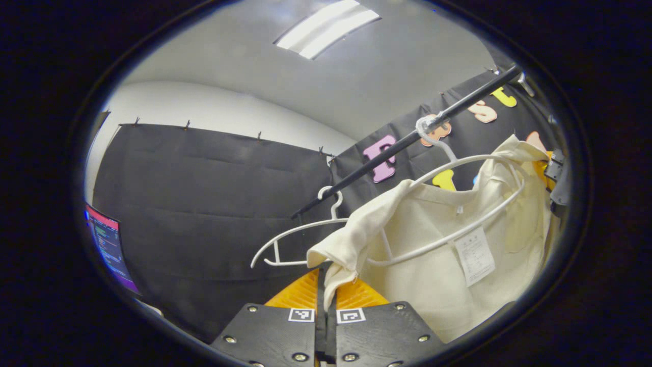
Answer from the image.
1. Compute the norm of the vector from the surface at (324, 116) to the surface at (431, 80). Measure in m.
approximately 1.65 meters
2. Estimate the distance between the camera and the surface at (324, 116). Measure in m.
approximately 2.07 meters
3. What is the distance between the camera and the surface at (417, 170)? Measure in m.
approximately 0.85 meters
